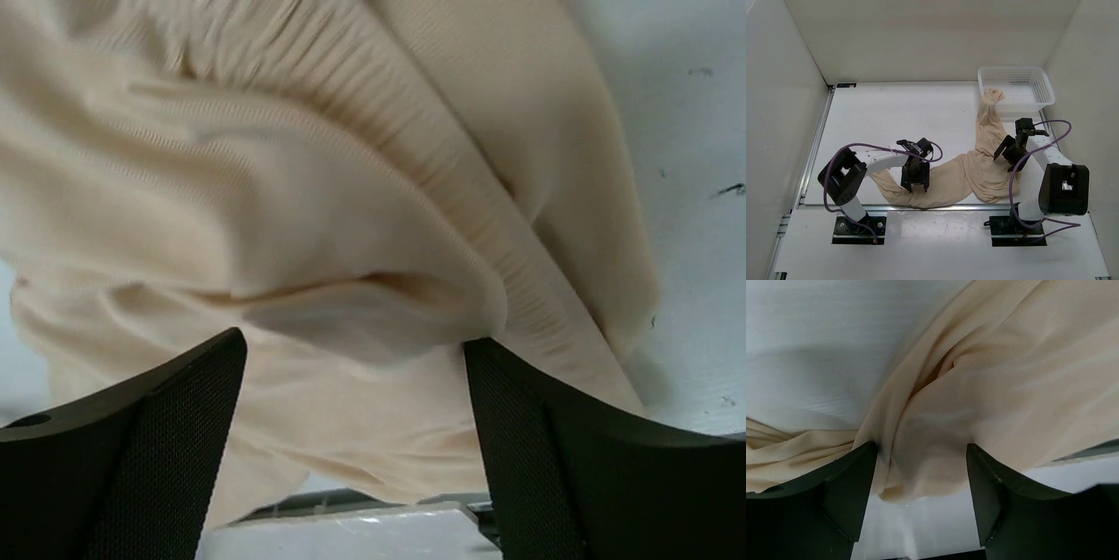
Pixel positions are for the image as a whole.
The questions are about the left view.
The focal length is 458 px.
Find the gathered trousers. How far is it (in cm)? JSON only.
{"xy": [348, 221], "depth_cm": 12.8}
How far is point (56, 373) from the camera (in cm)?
26.8
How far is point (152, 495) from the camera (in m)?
0.088
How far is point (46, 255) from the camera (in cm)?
14.6
